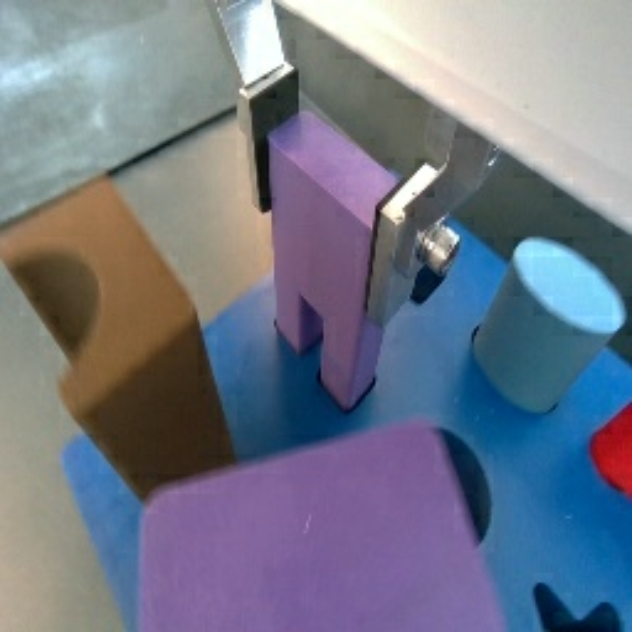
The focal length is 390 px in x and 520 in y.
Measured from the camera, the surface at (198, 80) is 0.366 m away.
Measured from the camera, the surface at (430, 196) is 0.105 m away.
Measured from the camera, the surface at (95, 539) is 0.153 m away.
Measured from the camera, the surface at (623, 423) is 0.157 m away.
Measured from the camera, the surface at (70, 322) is 0.101 m away.
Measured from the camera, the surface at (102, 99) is 0.330 m away.
